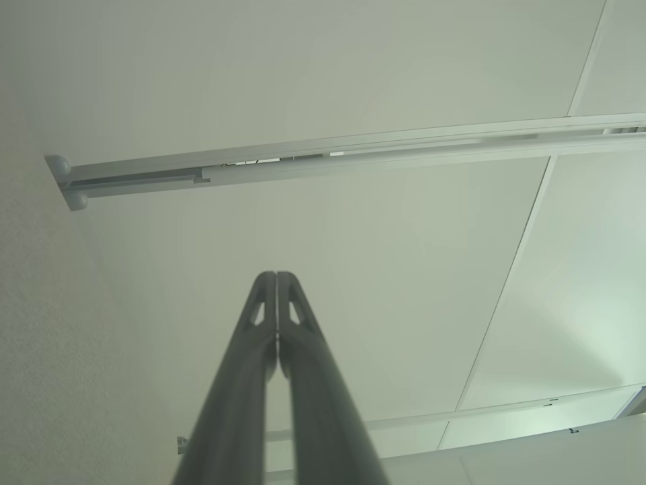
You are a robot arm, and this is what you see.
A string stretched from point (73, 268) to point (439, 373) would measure 1003 millimetres.
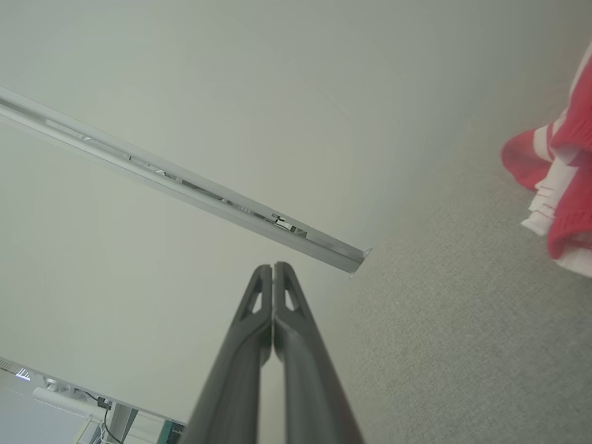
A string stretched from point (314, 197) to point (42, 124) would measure 589 millimetres.
